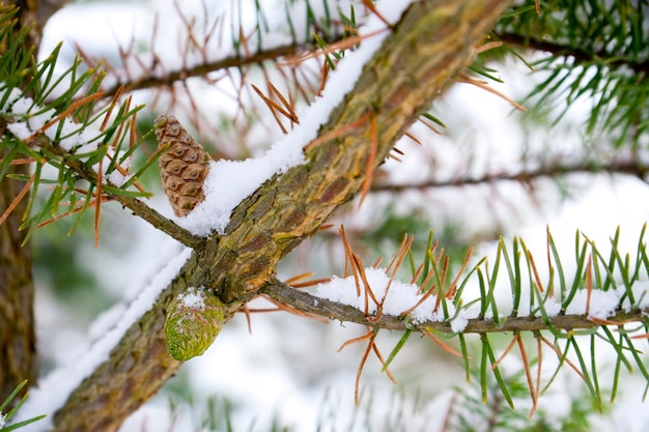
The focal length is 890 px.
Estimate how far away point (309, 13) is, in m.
0.528
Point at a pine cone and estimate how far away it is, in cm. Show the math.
Pixel: (180, 165)
Endpoints: (170, 116), (191, 210)
Span in the image = √((191 - 170)² + (210 - 116)²) = 96 px
True span ≈ 4.3 cm
Depth = focal length × true span / span in the image = 890 × 4.3 / 96 = 39.9 cm
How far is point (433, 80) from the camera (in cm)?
32.0
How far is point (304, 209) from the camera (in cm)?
36.5
